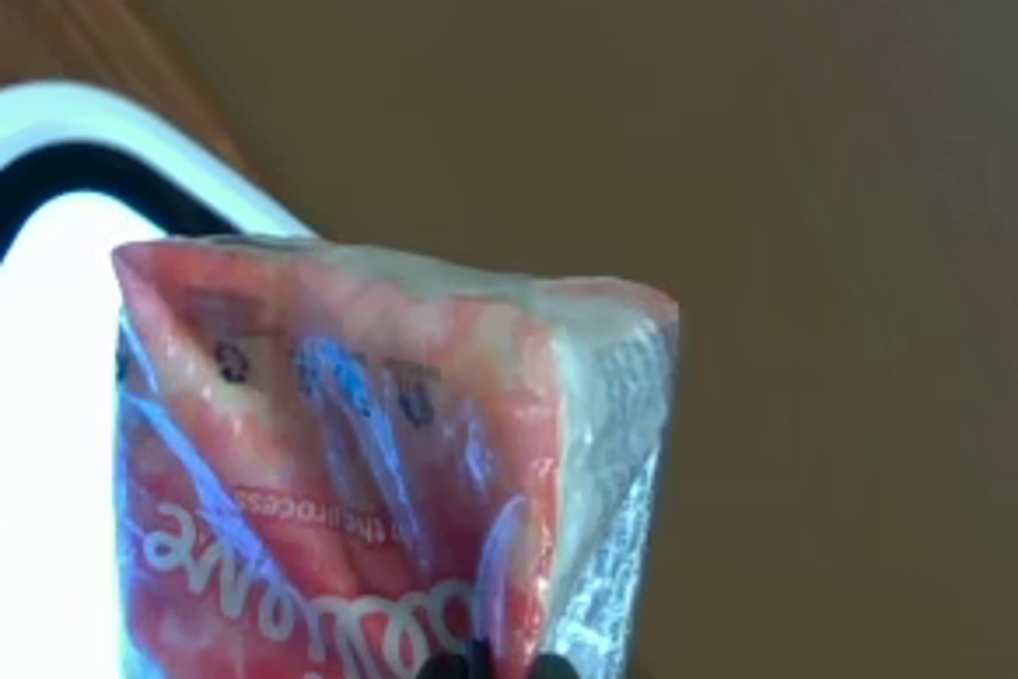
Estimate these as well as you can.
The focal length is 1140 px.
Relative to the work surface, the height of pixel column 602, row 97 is 8.9 centimeters.
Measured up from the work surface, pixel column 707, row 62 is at 11.5 centimeters.
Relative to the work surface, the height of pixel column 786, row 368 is 9.6 centimeters.
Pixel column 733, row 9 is 12.5 centimeters above the work surface.
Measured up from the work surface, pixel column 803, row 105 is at 12.9 centimeters.
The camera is 19.9 centimeters above the work surface.
